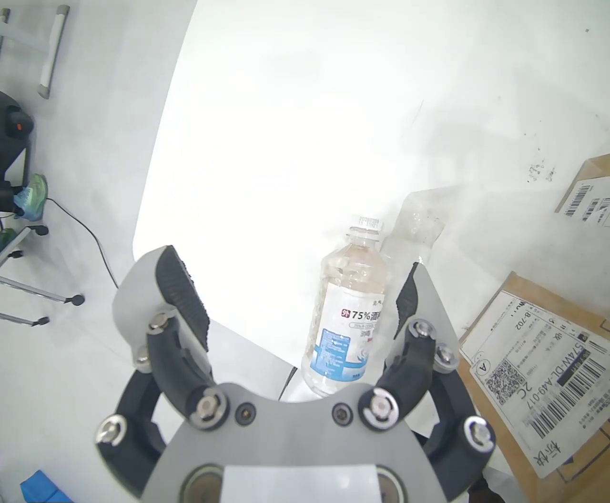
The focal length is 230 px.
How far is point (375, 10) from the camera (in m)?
0.20
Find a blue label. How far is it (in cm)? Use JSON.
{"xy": [329, 362], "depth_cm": 20.9}
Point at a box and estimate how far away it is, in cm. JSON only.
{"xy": [534, 369], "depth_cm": 14.6}
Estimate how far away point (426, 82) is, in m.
0.20
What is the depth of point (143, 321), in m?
0.08
